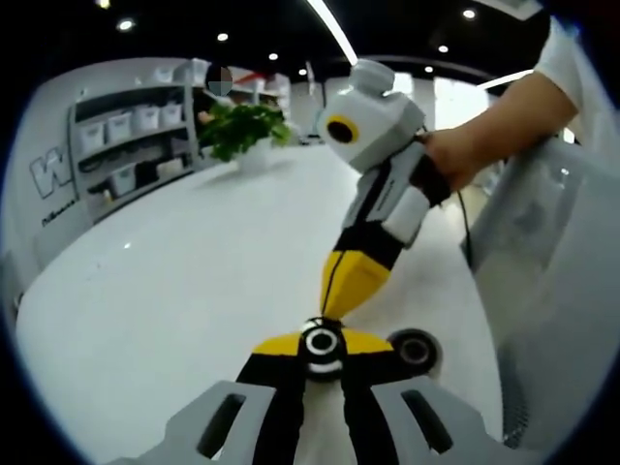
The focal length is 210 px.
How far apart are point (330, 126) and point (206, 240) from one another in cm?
25.3

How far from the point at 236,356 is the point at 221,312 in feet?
0.171

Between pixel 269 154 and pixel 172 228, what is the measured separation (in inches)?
20.67

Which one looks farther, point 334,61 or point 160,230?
point 334,61

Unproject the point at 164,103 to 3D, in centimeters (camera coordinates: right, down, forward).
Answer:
(-192.4, -170.3, 162.8)

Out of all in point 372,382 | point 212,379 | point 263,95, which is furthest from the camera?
point 263,95

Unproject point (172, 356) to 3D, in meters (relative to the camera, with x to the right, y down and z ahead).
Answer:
(-0.122, 0.100, 0.122)

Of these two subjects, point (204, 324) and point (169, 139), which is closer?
point (204, 324)

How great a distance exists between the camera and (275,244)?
0.885 ft

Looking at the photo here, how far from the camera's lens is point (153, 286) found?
0.651 ft

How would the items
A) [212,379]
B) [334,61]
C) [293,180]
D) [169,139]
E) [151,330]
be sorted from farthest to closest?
[334,61]
[169,139]
[293,180]
[151,330]
[212,379]

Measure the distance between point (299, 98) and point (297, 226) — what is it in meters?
5.265

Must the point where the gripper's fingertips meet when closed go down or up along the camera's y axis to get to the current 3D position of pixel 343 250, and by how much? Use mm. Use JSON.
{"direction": "up", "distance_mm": 50}

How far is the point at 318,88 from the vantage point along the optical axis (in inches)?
157.57

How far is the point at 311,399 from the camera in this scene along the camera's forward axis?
0.102 m

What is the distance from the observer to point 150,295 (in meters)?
0.183

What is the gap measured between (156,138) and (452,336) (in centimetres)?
287.1

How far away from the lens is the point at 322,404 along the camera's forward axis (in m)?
0.098

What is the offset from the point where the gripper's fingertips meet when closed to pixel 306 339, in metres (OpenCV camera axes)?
(-0.010, 0.004, 0.002)

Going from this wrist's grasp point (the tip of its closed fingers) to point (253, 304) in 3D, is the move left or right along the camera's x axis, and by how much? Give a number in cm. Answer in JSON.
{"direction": "left", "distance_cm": 6.3}

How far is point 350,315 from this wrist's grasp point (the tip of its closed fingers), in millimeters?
53

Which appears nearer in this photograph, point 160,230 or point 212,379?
point 212,379

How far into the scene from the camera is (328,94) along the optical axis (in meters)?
4.334

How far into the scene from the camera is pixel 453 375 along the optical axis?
98 millimetres

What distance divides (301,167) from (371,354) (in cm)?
72.6

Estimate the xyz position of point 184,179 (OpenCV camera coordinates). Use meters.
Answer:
(-0.694, -0.308, 0.890)

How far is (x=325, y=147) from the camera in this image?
1321 millimetres
